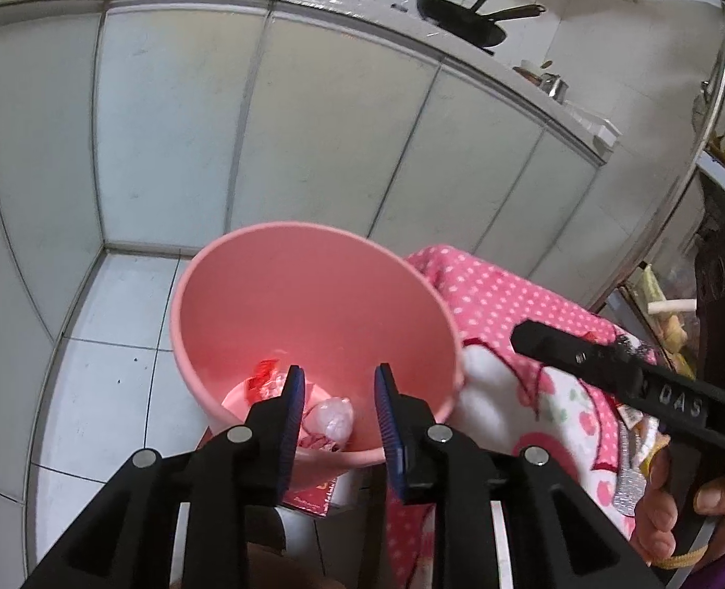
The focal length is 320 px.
ok so the spot at pixel (x=357, y=339) and the spot at pixel (x=596, y=266), which one is further away from the camera in this shot -> spot at pixel (x=596, y=266)
Is the camera more than 40 cm away from the spot at pixel (x=242, y=186)? (Y/N) -> Y
How far off is the spot at pixel (x=266, y=270) from whoever took this picture, in centimetres? Digits only. -> 30.1
Is it the spot at pixel (x=514, y=69) or the spot at pixel (x=278, y=320) that's closer to the camera? -> spot at pixel (x=278, y=320)
